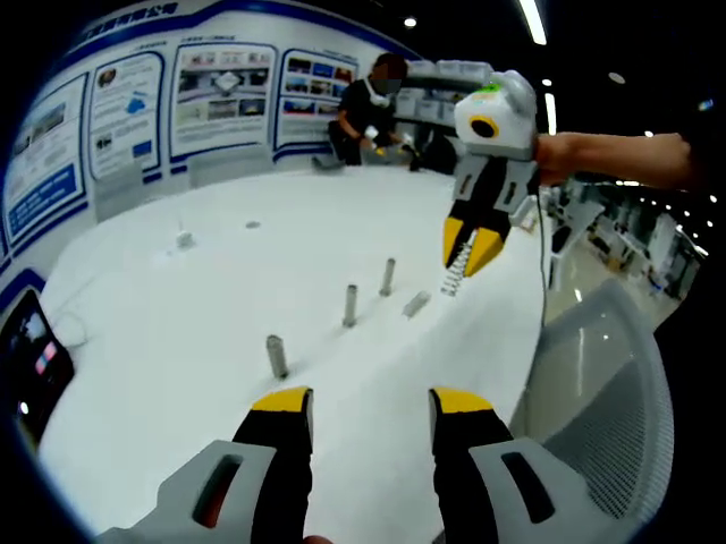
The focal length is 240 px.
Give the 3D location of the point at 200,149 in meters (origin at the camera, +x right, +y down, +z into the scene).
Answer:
(-1.391, -1.077, 1.441)

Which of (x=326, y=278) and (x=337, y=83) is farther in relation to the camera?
(x=337, y=83)

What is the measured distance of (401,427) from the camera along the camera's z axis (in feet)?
0.63

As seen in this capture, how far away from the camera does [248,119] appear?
1.61 meters

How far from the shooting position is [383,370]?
0.25 meters

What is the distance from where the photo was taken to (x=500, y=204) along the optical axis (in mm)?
186

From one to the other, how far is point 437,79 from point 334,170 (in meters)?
1.89

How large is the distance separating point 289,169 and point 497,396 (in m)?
2.56

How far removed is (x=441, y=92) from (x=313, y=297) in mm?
4093

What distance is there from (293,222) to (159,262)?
1.060 feet

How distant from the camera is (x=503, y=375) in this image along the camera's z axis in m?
0.25

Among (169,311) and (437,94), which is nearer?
(169,311)

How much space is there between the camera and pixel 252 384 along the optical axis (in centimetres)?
20.8

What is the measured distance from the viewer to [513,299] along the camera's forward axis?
0.39 m

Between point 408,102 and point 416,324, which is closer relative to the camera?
point 416,324

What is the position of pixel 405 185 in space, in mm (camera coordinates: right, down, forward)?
(181, -432, 1058)

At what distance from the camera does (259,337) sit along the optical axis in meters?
0.26
